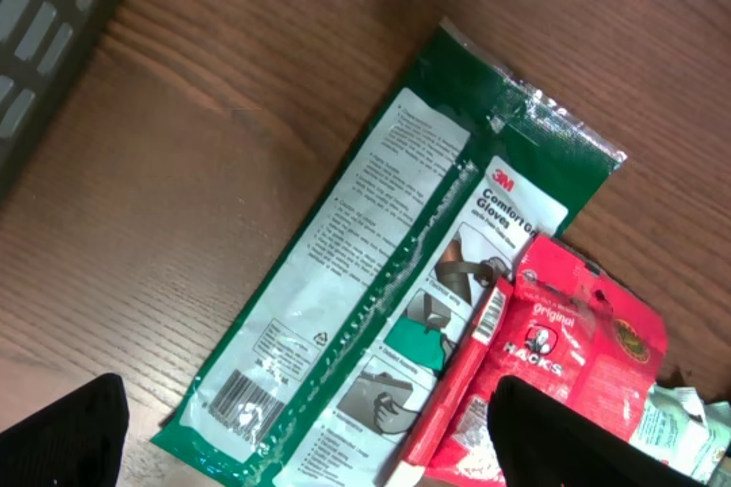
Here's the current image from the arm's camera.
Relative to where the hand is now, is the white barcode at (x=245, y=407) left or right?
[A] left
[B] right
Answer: A
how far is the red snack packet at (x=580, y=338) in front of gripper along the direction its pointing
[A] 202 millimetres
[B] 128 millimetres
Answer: B
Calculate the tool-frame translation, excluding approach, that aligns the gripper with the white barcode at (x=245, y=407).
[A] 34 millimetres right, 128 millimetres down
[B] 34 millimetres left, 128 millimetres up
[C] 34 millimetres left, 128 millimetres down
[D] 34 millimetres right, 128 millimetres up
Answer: C
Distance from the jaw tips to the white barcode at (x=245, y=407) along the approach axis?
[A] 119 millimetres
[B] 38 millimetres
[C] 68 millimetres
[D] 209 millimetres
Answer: A
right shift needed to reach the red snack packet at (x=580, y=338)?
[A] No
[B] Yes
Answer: B
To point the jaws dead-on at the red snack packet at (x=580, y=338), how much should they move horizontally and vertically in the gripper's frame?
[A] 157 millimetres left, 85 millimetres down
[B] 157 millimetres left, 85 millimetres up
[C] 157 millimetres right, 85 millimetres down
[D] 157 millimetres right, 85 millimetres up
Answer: C
